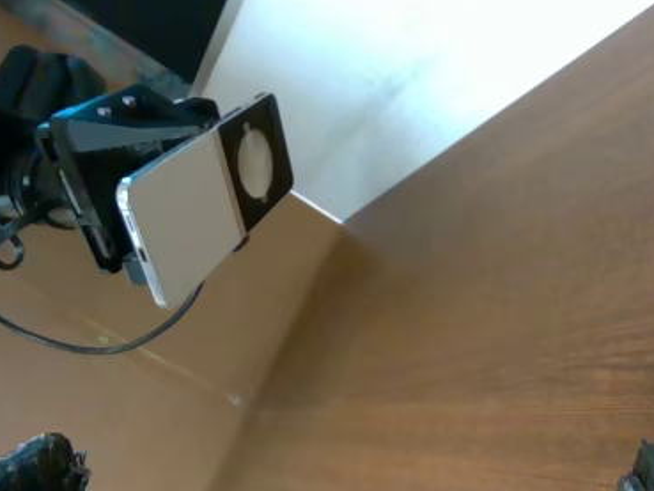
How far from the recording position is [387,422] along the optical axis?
562 mm

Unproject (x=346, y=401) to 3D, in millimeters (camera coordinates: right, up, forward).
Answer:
(24, -184, 675)

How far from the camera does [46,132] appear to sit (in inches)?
13.64

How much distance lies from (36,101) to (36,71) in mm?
27

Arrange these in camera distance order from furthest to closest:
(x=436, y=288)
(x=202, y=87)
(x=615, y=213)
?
1. (x=202, y=87)
2. (x=436, y=288)
3. (x=615, y=213)

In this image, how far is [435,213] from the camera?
2.539 feet

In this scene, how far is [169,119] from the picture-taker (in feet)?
1.134

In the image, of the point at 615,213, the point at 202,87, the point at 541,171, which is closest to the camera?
the point at 615,213

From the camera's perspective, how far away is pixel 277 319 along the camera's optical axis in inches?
42.71

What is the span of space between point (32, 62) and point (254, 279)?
689 millimetres

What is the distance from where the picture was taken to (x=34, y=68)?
43.7 centimetres

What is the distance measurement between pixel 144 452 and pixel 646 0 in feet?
3.042

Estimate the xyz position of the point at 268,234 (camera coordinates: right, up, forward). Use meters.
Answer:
(-0.112, 0.020, 1.133)

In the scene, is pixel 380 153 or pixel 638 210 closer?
pixel 638 210

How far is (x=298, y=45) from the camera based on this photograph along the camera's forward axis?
84.5 centimetres

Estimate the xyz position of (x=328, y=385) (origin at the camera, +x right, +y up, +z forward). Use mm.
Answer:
(4, -184, 753)

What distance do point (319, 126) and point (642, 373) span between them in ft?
2.404

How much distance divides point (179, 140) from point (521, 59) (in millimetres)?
513

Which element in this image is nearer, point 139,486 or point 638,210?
point 638,210

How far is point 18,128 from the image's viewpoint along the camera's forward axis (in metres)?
0.422

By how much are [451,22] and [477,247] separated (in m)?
0.289

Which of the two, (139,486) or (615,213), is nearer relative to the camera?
(615,213)

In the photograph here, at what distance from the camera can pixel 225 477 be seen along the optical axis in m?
0.909
